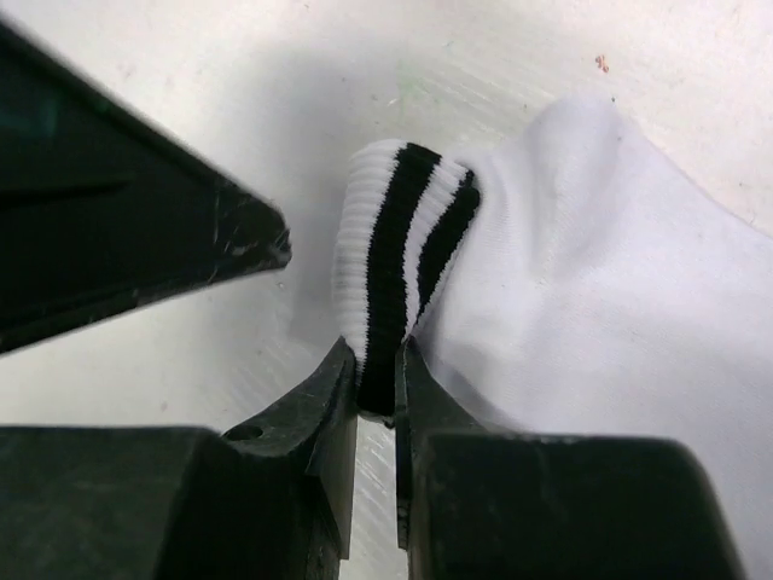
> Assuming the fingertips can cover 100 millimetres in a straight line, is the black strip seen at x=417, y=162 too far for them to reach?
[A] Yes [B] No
[B]
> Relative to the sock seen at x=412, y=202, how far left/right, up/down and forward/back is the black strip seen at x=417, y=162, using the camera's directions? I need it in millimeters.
Right by 1 millimetre / up by 11 millimetres / back by 2 millimetres.
